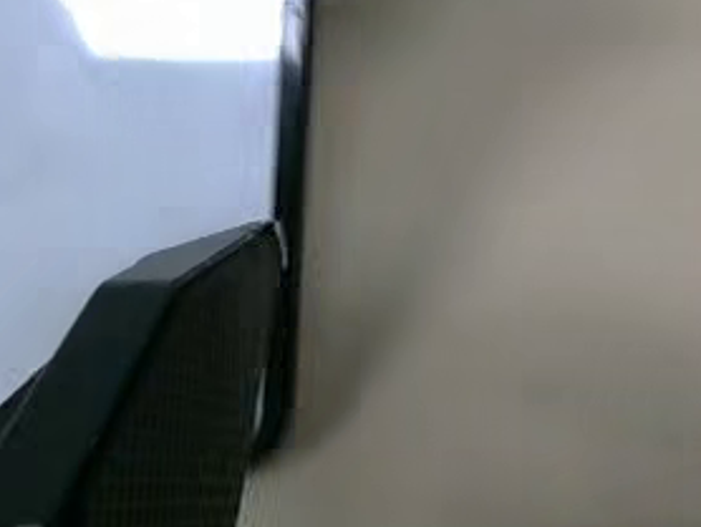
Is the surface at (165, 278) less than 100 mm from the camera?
yes
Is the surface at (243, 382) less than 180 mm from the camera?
yes
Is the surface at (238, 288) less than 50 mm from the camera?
no
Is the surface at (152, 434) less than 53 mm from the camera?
no
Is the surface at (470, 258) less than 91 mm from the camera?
no
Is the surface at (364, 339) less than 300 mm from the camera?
yes
